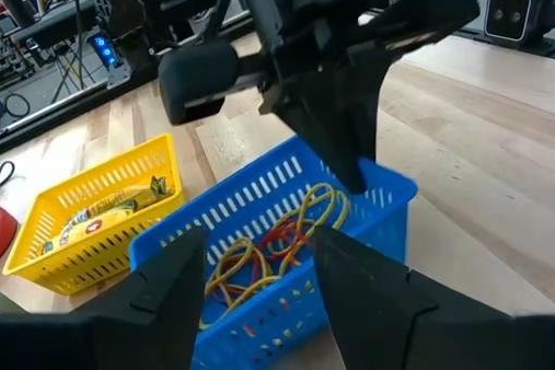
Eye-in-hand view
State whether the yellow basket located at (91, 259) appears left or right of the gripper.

left

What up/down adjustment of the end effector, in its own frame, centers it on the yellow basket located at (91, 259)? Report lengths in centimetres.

down: 10.6

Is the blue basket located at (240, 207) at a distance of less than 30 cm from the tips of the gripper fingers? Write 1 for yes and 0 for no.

1

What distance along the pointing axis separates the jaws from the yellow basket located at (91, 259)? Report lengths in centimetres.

15.0

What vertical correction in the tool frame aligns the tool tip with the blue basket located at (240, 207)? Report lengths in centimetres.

down: 5.3

